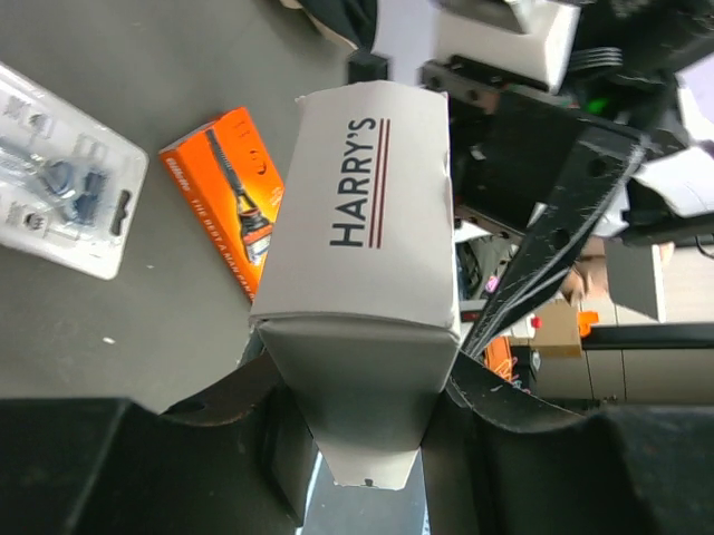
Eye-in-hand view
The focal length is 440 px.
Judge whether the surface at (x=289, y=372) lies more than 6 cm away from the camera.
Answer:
yes
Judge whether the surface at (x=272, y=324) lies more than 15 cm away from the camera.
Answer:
no
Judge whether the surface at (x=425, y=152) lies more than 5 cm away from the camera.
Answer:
yes
